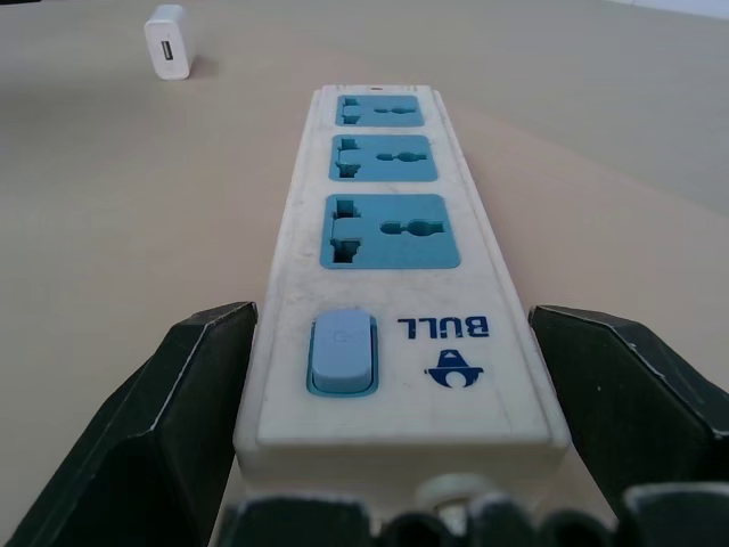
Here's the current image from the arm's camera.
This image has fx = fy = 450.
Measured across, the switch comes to 1.1 cm.
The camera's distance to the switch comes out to 7.7 cm.
